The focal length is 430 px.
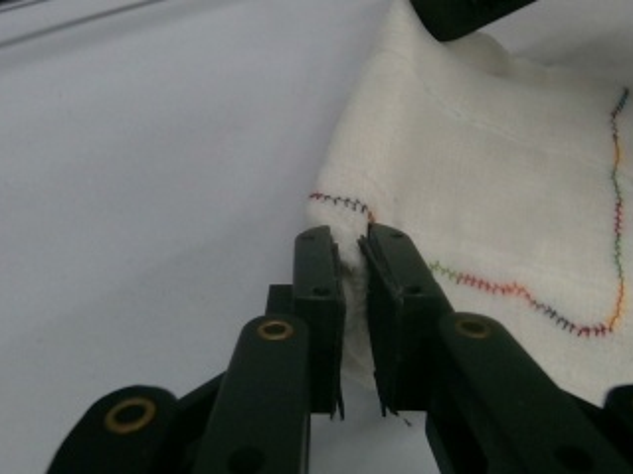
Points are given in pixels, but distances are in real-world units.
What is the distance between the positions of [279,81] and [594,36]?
0.544 feet

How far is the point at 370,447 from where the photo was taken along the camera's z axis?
122 mm

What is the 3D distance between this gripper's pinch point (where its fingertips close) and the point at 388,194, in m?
0.023

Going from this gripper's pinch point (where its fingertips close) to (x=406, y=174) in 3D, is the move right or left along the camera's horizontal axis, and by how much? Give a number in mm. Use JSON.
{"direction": "right", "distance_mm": 20}

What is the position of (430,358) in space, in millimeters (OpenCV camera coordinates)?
(19, 21, 73)

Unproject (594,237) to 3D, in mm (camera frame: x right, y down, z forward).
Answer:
(86, 0, 134)

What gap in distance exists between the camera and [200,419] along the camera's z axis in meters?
0.063

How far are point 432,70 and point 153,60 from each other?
0.368ft

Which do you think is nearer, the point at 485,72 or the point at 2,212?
the point at 2,212

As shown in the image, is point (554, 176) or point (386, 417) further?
point (554, 176)

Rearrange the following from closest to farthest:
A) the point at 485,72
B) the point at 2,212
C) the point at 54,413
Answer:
1. the point at 54,413
2. the point at 2,212
3. the point at 485,72

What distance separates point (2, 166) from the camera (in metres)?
0.146

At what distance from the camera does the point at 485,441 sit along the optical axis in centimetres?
5.4

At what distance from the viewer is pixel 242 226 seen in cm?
14.7

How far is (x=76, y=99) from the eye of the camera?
162 millimetres

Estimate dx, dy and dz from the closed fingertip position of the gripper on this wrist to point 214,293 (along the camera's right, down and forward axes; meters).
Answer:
(-0.039, 0.010, 0.022)

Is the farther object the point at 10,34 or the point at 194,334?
the point at 10,34

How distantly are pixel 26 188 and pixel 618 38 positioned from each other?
0.912 ft

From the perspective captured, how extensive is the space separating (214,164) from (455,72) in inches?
3.76

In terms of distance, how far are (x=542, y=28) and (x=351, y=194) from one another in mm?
180

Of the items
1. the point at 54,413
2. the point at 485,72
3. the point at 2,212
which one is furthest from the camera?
the point at 485,72

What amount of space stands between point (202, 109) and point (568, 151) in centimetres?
14.1

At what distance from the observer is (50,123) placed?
0.156m

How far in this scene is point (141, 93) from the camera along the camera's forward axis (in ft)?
0.550

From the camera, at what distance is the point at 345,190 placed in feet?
0.356

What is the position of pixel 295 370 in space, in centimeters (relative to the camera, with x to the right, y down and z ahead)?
(-0.3, 1.9, 6.0)

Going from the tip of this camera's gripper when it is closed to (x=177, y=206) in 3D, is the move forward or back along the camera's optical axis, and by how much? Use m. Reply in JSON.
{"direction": "forward", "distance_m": 0.034}
